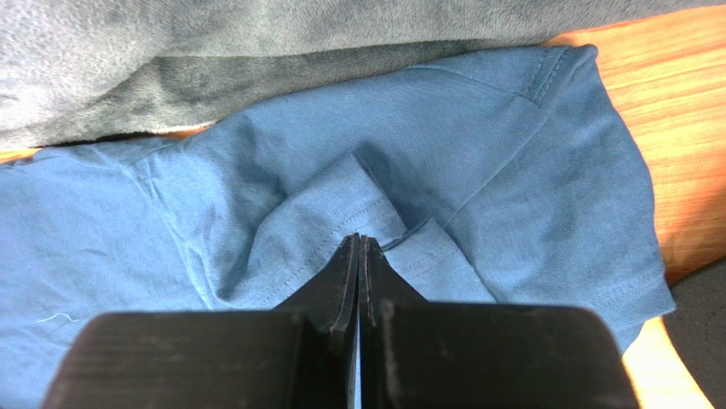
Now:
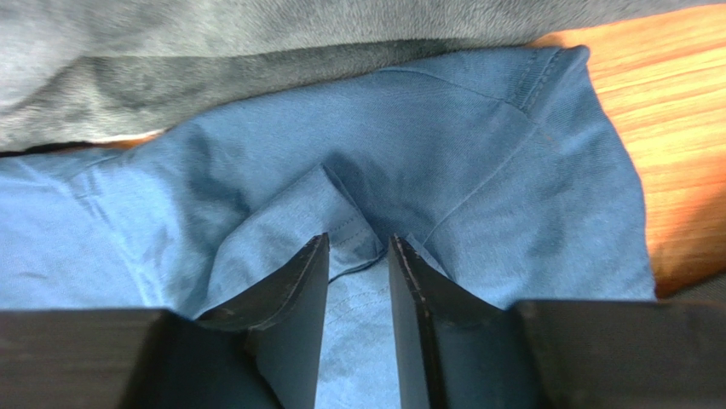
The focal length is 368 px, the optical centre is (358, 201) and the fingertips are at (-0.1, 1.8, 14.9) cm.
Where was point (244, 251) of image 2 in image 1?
[282, 229]
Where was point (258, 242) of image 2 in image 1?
[294, 221]
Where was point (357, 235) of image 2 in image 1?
[383, 216]
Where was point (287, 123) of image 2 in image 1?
[324, 115]
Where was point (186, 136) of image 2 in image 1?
[236, 126]
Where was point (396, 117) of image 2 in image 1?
[421, 109]
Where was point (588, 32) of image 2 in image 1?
[598, 34]
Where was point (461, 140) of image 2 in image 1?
[479, 130]
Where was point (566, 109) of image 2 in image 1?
[577, 103]
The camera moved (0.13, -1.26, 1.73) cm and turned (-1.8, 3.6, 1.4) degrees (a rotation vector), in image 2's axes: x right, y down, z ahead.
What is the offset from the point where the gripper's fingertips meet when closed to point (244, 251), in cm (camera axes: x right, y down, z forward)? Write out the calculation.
Same point in image 1: (282, 229)
Lens distortion: small
Without the rotation = (282, 229) rotated by (1.8, -3.6, -1.4) degrees = (258, 220)
Parallax in y = 220 - 251 = -31 px
Pixels from centre = 220 - 201 = 19 px
Depth = (focal length * move down - pixels from centre * move ahead) / parallax = (368 * (-1.26) - 19 * 1.73) / (-31) = (-463.68 - 32.87) / (-31) = -496.55 / (-31) = 16.0 cm
Right of the camera = (x - centre x) * depth / focal length = (244 - 358) * 16.0 / 368 = -5.0 cm
Down from the camera = (y - centre y) * depth / focal length = (251 - 201) * 16.0 / 368 = 2.2 cm
From the fingertips = (right, down, depth) - fingertips = (-5.0, 2.2, 16.0) - (-0.1, 1.8, 14.9) = (-4.9, 0.4, 1.1) cm
Would the fingertips close on that exact spot? maybe
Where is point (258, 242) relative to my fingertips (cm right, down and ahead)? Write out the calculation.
Same point in image 1: (294, 221)
Lens distortion: small
Without the rotation = (294, 221) rotated by (1.8, -3.6, -1.4) degrees = (270, 211)
Parallax in y = 211 - 242 = -31 px
Pixels from centre = 211 - 201 = 10 px
Depth = (focal length * move down - pixels from centre * move ahead) / parallax = (368 * (-1.26) - 10 * 1.73) / (-31) = (-463.68 - 17.3) / (-31) = -480.98 / (-31) = 15.5 cm
Right of the camera = (x - centre x) * depth / focal length = (258 - 358) * 15.5 / 368 = -4.2 cm
Down from the camera = (y - centre y) * depth / focal length = (242 - 201) * 15.5 / 368 = 1.7 cm
From the fingertips = (right, down, depth) - fingertips = (-4.2, 1.7, 15.5) - (-0.1, 1.8, 14.9) = (-4.1, -0.1, 0.6) cm
Would the fingertips close on that exact spot? maybe
